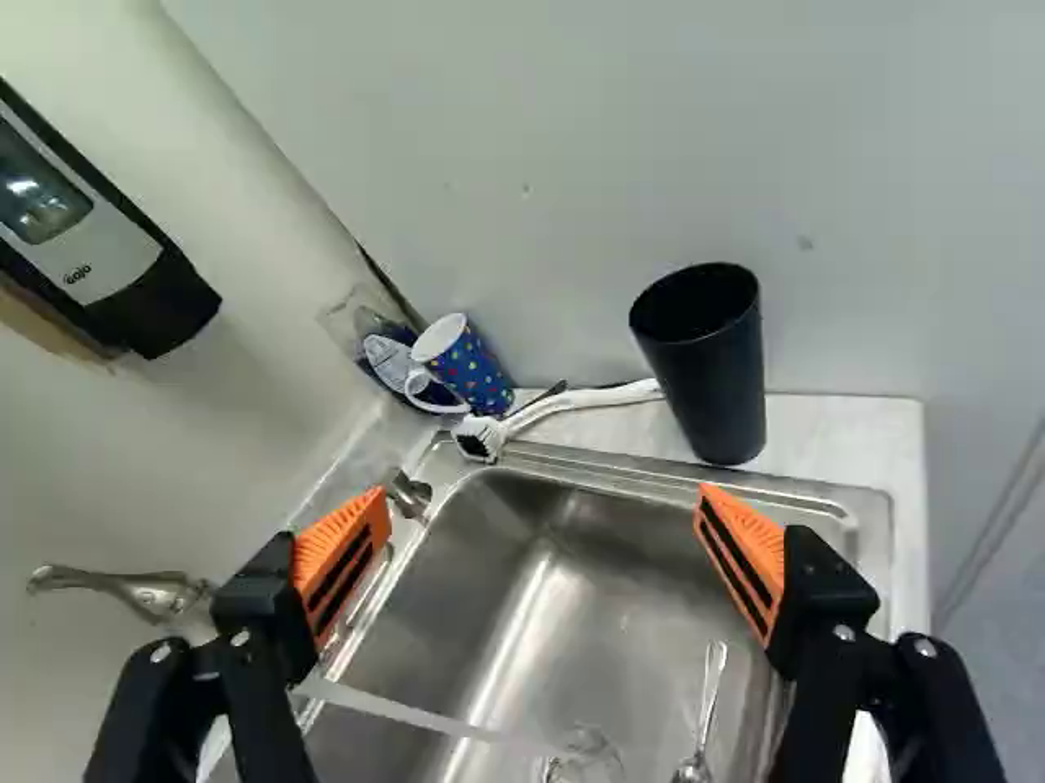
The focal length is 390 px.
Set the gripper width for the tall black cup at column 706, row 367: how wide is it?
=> About 80 mm.
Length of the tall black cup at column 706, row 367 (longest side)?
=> My estimate is 176 mm.
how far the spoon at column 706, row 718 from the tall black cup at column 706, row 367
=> About 400 mm apart.
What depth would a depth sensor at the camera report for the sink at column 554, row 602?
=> About 571 mm.
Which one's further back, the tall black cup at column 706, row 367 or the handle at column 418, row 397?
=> Probably the handle.
